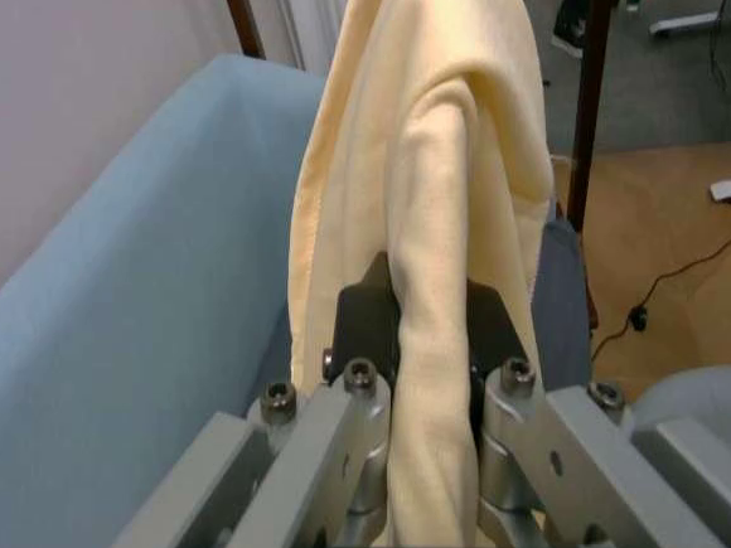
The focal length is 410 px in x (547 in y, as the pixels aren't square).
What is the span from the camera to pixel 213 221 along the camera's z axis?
0.764 meters

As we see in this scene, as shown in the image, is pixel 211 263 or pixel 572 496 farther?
pixel 211 263

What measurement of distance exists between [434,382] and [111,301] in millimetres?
608

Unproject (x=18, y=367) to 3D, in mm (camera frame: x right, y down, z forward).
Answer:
(-410, 83, 481)

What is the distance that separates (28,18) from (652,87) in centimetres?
209.3

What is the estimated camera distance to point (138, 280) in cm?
61.3

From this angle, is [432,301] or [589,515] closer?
[589,515]

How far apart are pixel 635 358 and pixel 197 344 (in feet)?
3.918

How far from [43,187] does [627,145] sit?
1840mm

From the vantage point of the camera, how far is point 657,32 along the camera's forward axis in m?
1.892

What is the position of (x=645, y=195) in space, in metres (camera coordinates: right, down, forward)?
(1.021, -0.213, 1.463)

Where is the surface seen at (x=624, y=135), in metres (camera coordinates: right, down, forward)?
(1.053, -0.423, 1.640)

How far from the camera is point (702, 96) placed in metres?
1.639

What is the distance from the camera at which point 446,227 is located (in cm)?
10.7

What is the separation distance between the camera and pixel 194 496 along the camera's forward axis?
0.214 ft

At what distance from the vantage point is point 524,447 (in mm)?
88

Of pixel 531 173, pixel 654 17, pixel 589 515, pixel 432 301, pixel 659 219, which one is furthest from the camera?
pixel 654 17

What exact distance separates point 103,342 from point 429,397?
0.601 metres

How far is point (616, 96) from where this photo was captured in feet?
5.791

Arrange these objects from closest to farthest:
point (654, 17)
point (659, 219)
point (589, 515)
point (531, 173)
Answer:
point (589, 515)
point (531, 173)
point (659, 219)
point (654, 17)

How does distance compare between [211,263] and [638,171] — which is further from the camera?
[638,171]

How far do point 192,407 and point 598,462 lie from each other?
73.1cm

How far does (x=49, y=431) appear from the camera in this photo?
495 millimetres
